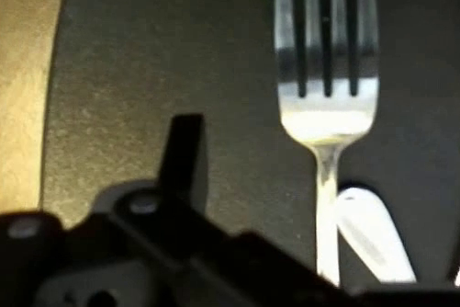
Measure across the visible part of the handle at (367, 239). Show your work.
True span ≈ 1.7 cm
Edge pixels: (350, 248), (396, 226)
Span in pixels = √((396 - 350)² + (248 - 226)²) = 51 px
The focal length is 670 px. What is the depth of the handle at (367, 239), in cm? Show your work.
Depth = focal length × true span / span in pixels = 670 × 1.7 / 51 = 22.3 cm
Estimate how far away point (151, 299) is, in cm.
11.7
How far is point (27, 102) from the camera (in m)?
1.11
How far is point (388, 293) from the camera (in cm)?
9.6
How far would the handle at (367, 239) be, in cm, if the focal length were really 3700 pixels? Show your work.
Depth = focal length × true span / span in pixels = 3700 × 1.7 / 51 = 123.3 cm
